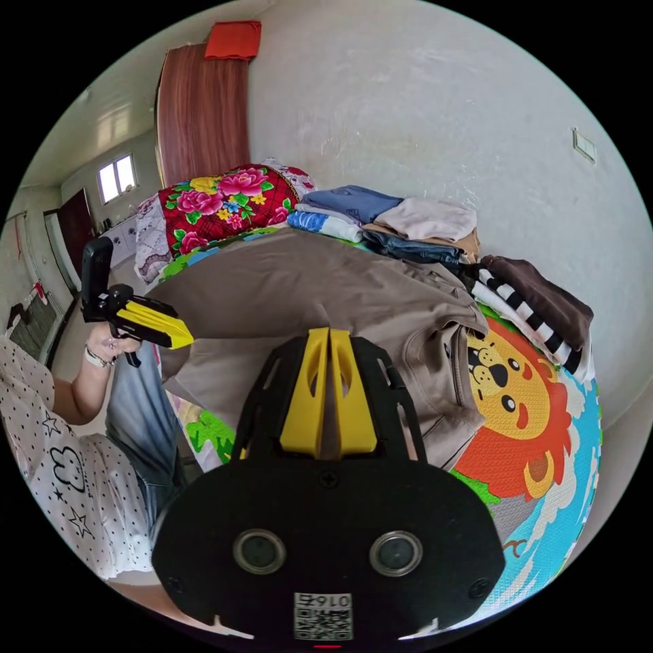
As for the spot at (224, 218) and the spot at (417, 340), the farther away is the spot at (224, 218).
Out of the spot at (241, 206) and the spot at (445, 220), closest to the camera is the spot at (445, 220).
From the camera's viewpoint, the farther of the spot at (443, 314) and the spot at (221, 219) is the spot at (221, 219).
The distance from the camera to the spot at (231, 233) is 806 millimetres.
The segment joining the spot at (241, 206) and the spot at (231, 233) has a length of 168 millimetres.
Taking depth into account, the spot at (221, 219) and the spot at (224, 218) are 16 millimetres apart.
The distance separating the spot at (443, 314) and the spot at (445, 220) is roughly 416 millimetres.
